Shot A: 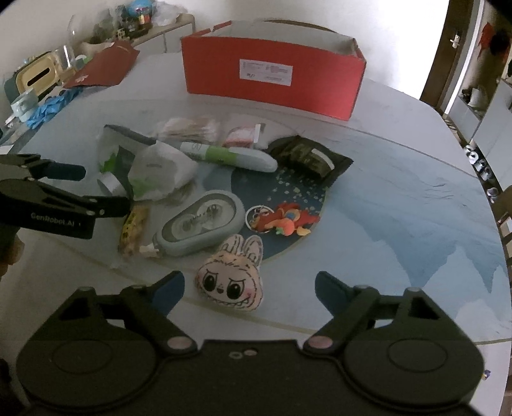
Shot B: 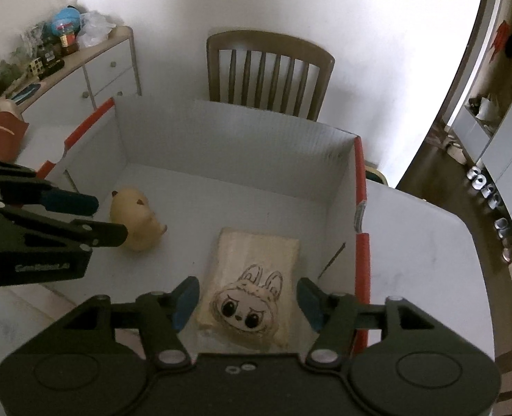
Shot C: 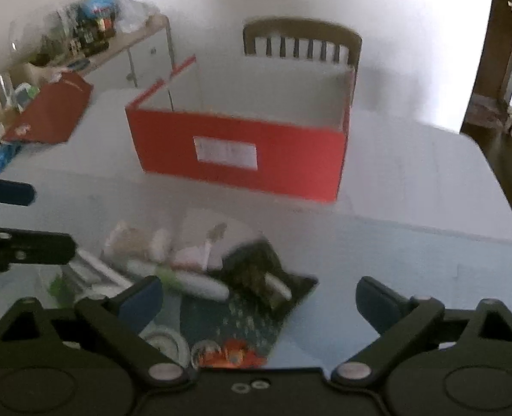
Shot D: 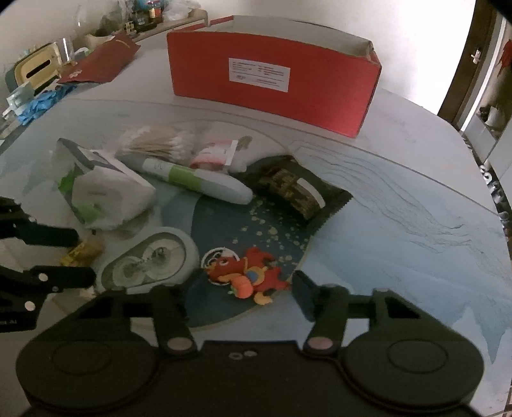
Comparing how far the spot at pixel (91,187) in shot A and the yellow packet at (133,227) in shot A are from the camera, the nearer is the yellow packet at (133,227) in shot A.
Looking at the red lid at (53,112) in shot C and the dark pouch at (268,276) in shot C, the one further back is the red lid.
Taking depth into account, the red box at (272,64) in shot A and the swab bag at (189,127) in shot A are 15.6 cm apart.
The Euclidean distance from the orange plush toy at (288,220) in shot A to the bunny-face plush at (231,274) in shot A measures 7.2 cm.
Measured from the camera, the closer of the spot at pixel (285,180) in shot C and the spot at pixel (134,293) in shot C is the spot at pixel (134,293) in shot C.
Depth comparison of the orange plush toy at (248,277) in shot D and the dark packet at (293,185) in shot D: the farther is the dark packet.
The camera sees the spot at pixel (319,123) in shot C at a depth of 52.7 cm.
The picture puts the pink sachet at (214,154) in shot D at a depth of 20.8 cm.
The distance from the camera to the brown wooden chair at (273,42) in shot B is 77.0 cm.
